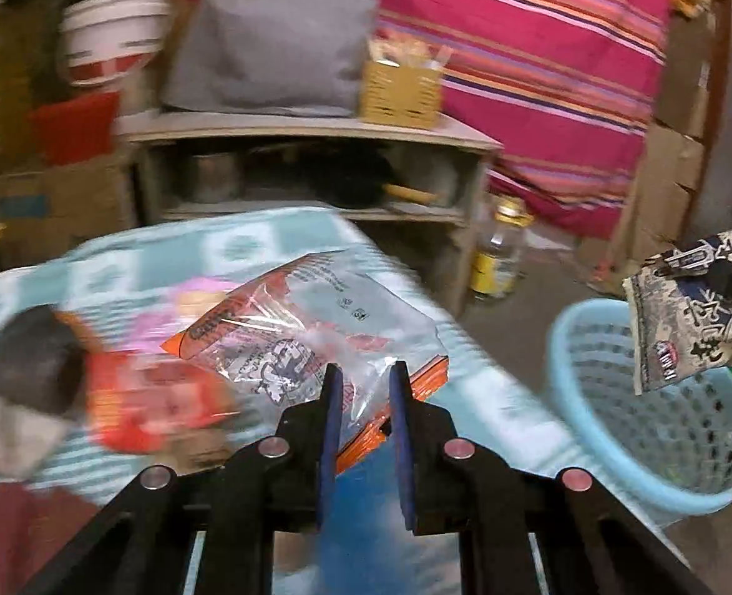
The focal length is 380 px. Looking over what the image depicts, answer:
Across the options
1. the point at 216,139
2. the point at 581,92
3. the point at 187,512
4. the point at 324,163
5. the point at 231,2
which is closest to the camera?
the point at 187,512

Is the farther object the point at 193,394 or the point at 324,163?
the point at 324,163

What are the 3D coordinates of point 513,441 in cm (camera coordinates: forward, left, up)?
(23.3, -9.9, -9.7)

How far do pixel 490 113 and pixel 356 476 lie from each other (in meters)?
1.15

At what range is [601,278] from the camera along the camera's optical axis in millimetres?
1378

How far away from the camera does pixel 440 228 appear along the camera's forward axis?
3.298ft

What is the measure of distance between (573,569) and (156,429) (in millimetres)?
226

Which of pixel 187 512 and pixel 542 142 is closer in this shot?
pixel 187 512

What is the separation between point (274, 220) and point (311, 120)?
383 millimetres

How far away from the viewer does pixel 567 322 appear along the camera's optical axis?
12.41 inches

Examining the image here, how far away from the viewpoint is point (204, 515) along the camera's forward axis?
6.4 centimetres

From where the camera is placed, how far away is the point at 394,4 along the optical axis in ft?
2.69

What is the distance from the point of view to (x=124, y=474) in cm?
18.8

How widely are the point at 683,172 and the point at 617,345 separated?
1.50 m

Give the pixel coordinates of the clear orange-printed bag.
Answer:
(303,321)

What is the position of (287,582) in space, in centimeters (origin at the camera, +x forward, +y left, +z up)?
(15.5, 4.0, -14.7)

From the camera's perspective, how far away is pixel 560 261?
5.035ft

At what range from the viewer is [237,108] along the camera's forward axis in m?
0.77
